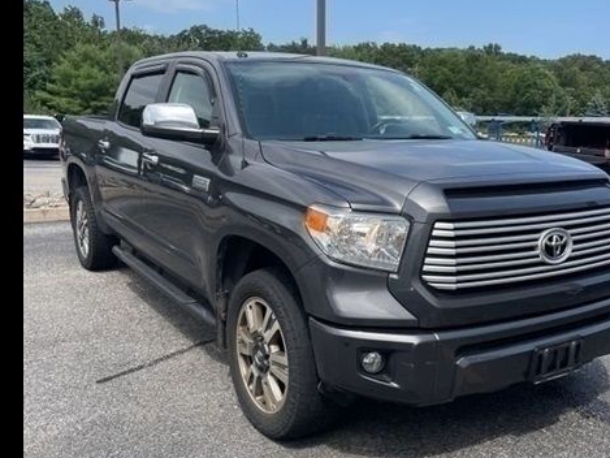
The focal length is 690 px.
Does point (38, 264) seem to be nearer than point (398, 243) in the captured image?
No

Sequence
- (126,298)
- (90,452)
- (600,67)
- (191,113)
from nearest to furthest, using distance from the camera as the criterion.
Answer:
1. (90,452)
2. (191,113)
3. (126,298)
4. (600,67)

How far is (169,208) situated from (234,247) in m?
0.89

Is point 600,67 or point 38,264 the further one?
point 600,67

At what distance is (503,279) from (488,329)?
0.22 m

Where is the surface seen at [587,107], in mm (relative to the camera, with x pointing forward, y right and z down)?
(26438, 11052, -4767)

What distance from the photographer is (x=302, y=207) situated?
292cm

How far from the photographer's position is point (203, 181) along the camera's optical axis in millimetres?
3771

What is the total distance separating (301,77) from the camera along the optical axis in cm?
424

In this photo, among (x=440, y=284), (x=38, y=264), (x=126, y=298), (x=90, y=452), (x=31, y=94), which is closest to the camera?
(x=440, y=284)

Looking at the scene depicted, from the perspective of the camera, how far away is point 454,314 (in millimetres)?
2688

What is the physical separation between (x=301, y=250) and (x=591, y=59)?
27.1m

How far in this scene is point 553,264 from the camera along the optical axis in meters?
2.93

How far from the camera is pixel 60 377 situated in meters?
4.07

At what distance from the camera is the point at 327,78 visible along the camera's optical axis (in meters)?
4.31

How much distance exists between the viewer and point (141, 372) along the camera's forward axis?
4.12 metres

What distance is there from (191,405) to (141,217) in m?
1.66

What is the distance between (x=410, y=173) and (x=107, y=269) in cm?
444

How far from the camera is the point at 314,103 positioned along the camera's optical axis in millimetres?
4083

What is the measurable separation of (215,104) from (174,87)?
89 cm

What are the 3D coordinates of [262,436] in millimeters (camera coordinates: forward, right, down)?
(3267, -204, 988)

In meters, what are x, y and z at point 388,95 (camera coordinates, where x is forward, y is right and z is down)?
(4.43, 0.54, -0.86)

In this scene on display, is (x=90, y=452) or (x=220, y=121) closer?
(x=90, y=452)
